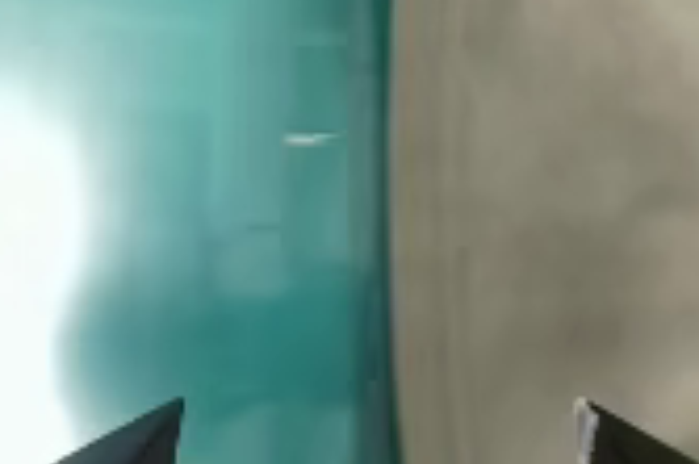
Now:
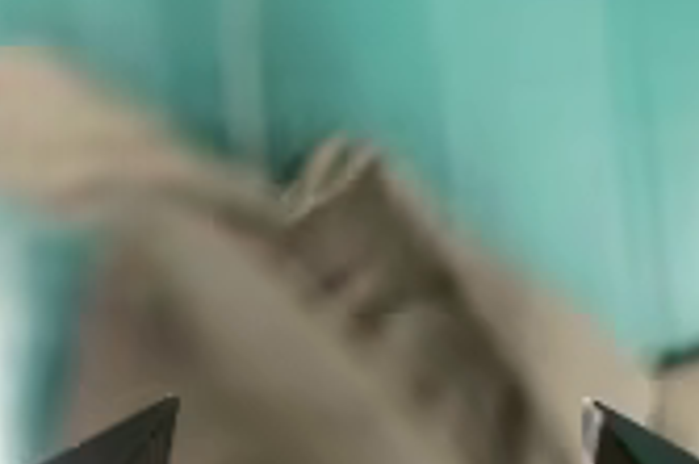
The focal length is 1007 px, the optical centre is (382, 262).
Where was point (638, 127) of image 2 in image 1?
out of view
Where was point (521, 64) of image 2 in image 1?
out of view
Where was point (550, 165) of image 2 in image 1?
out of view
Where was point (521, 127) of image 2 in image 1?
out of view
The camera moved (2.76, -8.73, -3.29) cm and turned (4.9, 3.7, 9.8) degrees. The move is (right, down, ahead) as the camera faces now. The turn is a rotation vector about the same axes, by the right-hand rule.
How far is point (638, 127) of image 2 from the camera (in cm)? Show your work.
Match in image 1: out of view, so can't triangulate
Estimated depth ≈ 33.0 cm
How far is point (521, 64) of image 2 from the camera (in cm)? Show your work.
Match in image 1: out of view, so can't triangulate
Estimated depth ≈ 31.9 cm
